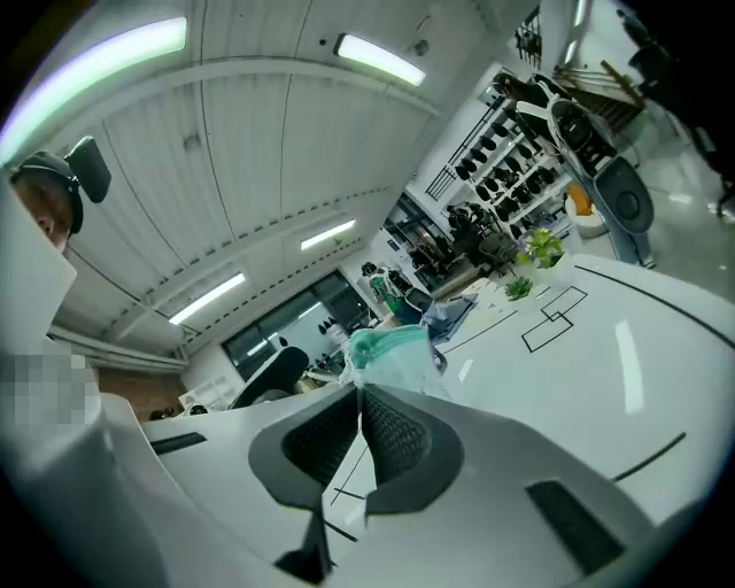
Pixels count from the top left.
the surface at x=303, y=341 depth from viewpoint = 376 cm
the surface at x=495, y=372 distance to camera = 26 cm
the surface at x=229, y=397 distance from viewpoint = 253 cm
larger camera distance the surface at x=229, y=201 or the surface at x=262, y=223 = The surface at x=262, y=223
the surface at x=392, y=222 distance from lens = 591 cm
